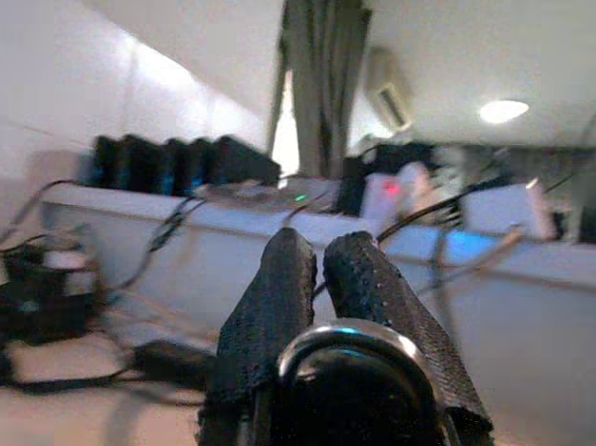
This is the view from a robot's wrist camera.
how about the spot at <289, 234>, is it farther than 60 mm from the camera Yes
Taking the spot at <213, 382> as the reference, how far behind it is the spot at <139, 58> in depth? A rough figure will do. 823 mm
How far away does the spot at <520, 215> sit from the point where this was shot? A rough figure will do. 343 mm
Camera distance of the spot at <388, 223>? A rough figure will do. 413 mm
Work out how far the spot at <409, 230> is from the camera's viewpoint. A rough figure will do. 403 mm
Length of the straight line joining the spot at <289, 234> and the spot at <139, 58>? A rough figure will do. 960 mm
